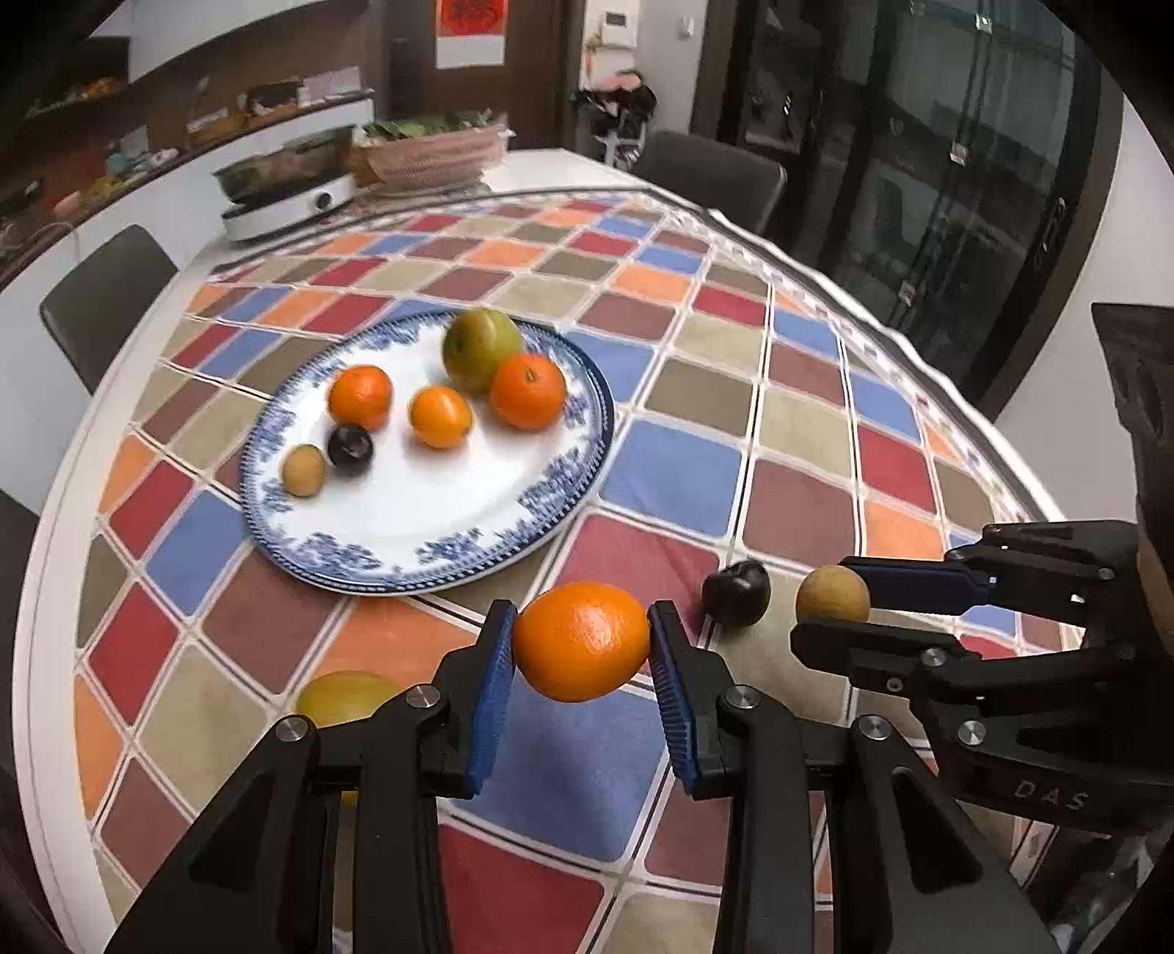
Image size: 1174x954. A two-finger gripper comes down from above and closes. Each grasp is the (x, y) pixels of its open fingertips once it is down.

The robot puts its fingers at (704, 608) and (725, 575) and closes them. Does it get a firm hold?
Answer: No

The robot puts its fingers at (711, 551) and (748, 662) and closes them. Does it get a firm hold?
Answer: Yes

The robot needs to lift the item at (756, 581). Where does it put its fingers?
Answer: [[685, 568], [773, 639]]

